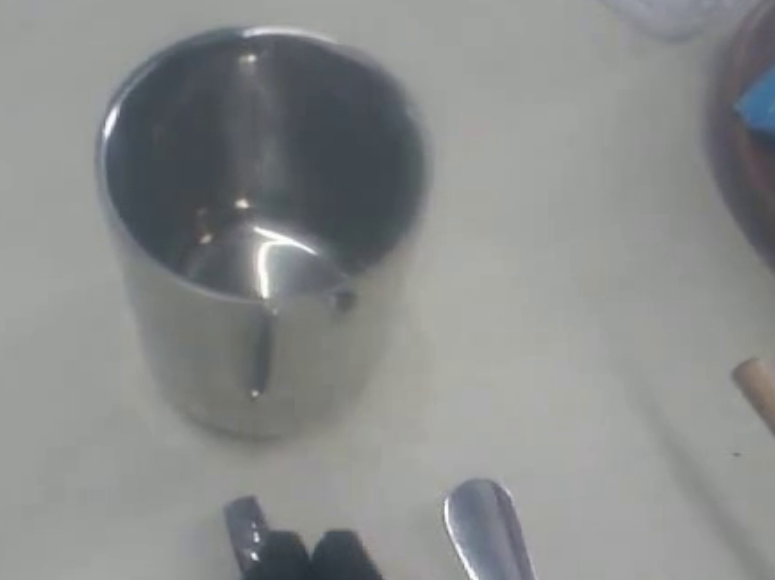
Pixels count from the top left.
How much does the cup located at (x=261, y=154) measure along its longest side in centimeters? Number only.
9.7
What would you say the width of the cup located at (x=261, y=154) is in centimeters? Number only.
6.2
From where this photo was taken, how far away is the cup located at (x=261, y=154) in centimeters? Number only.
21.0
